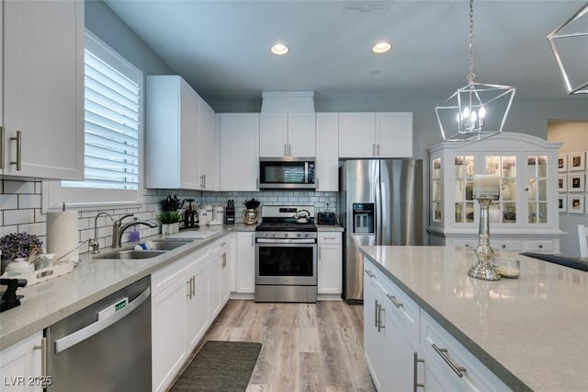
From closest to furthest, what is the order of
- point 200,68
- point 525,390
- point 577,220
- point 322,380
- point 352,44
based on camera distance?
point 525,390 → point 322,380 → point 352,44 → point 200,68 → point 577,220

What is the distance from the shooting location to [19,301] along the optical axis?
0.95 meters

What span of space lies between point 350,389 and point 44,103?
2350mm

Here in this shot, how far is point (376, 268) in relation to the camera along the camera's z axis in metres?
1.73

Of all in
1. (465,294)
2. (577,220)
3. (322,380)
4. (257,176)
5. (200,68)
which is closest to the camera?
(465,294)

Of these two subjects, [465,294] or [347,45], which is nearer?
[465,294]

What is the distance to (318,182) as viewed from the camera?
145 inches

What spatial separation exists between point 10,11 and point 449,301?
6.54 feet

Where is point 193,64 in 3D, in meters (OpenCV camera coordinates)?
(-1.09, -1.42, 2.98)

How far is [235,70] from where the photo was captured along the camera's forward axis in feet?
10.2

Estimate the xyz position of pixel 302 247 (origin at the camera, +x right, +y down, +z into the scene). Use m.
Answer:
(0.11, 0.63, 3.31)

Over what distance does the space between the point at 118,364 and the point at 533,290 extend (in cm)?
183

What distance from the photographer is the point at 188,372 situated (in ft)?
6.65

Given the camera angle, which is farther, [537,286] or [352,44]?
[352,44]

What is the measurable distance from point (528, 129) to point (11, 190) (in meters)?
5.55

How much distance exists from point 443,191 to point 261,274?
99.5 inches

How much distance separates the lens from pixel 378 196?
3.31 m

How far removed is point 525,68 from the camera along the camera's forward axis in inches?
119

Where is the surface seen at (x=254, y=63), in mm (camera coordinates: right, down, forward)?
(-428, -1413, 2934)

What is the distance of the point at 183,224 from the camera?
3316mm

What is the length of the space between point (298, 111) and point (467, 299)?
310 centimetres

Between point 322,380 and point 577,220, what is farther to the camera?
point 577,220

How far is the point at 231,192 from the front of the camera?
4.02 meters
